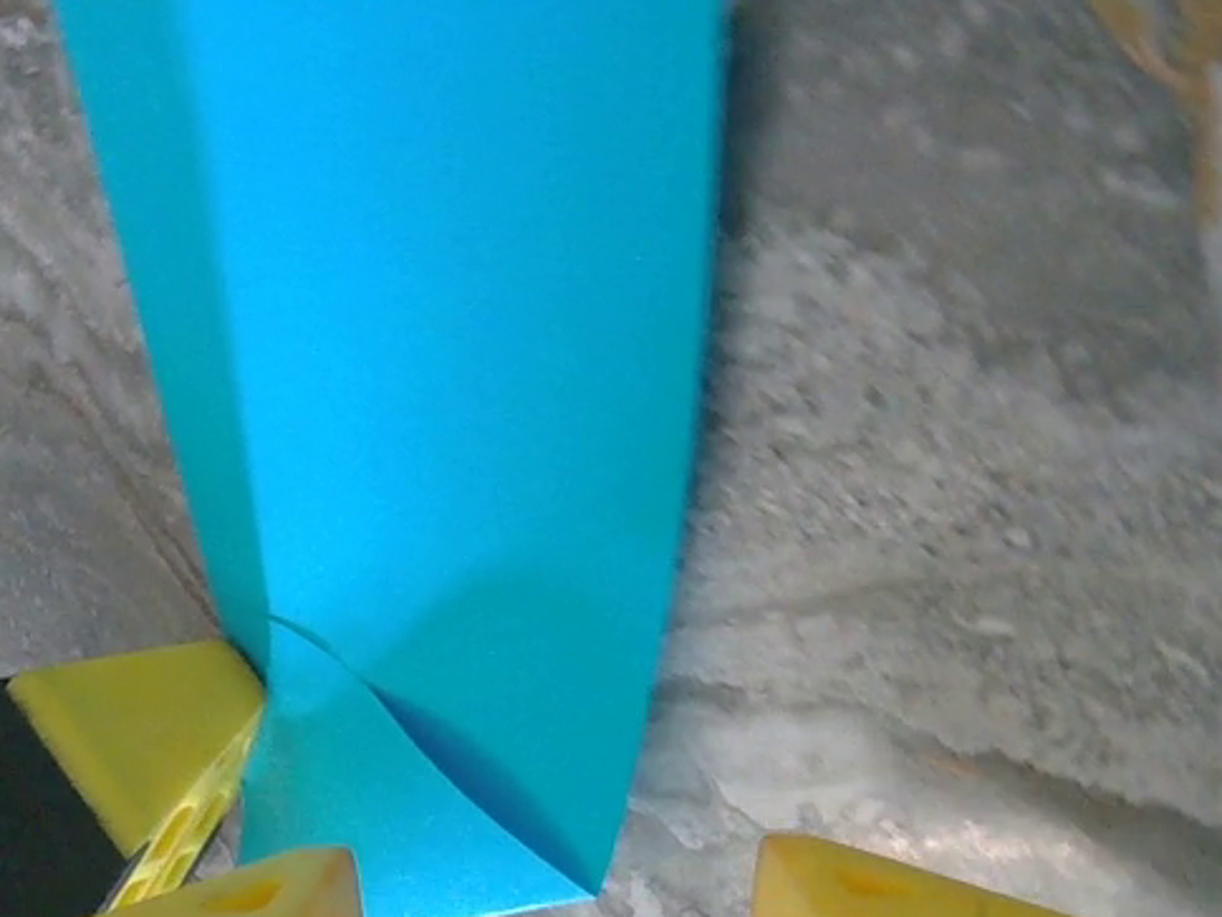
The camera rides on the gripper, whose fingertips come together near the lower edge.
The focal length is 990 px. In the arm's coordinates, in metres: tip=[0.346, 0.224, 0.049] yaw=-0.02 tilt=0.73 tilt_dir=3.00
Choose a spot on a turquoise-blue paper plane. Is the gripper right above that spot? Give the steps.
Turquoise-blue paper plane: at (412, 200)
Spot straight below the gripper: (742, 740)
Offset right in the image ≈ -0.039 m
Offset up in the image ≈ 0.060 m
Image right, in the arm's axes = (cos(yaw), sin(yaw)) = (cos(-0.02), sin(-0.02)) = (1.000, -0.020)
Image up, in the arm's axes = (-sin(yaw), cos(yaw)) = (0.020, 1.000)
Move = offset right × image right + offset up × image up = -0.039 × (1.000, -0.020) + 0.060 × (0.020, 1.000) = (-0.038, 0.061) m
Goal = tip + move = (0.346, 0.224) + (-0.038, 0.061) = (0.308, 0.285) m
Distance to move = √((-0.038)² + 0.061²) = 0.072 m
Lined up (within 0.02 m)? 0.072 ≥ 0.02, so no
